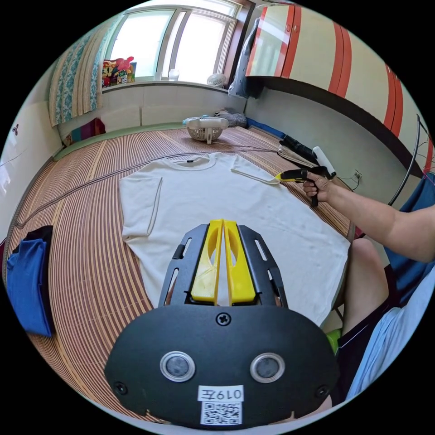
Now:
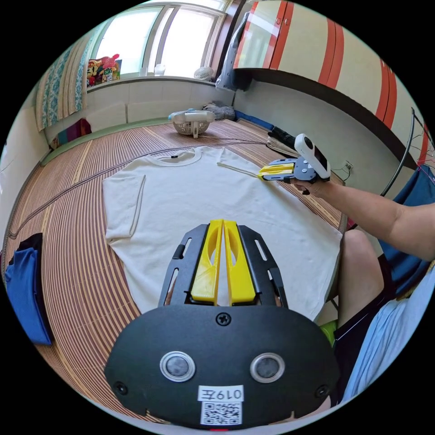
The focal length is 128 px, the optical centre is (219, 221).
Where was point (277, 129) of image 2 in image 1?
[288, 137]
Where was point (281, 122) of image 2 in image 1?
[292, 131]
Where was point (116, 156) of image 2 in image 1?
[132, 157]
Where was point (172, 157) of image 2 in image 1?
[188, 161]
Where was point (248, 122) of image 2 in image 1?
[260, 130]
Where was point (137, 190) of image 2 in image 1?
[155, 192]
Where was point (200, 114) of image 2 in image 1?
[214, 120]
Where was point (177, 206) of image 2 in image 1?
[193, 209]
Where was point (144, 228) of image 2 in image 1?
[161, 228]
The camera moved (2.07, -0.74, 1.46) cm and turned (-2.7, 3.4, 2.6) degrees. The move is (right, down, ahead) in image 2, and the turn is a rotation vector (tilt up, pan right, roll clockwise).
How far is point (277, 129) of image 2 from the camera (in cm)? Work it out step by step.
In image 1: (288, 137)
Lens distortion: too large to triangulate
Depth by eye ≈ 81.2 cm
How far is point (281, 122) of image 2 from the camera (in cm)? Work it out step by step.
In image 1: (292, 131)
Lens distortion: too large to triangulate
Depth by eye ≈ 145.6 cm
